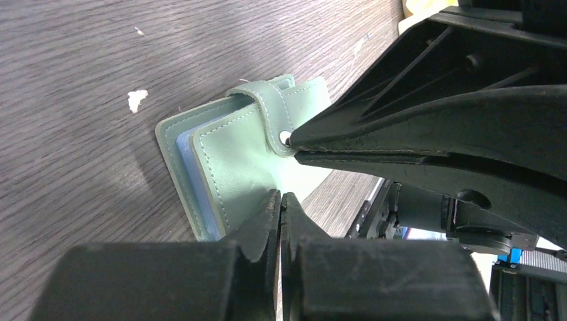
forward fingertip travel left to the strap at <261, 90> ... 0.035 m
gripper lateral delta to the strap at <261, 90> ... Left by 0.008 m
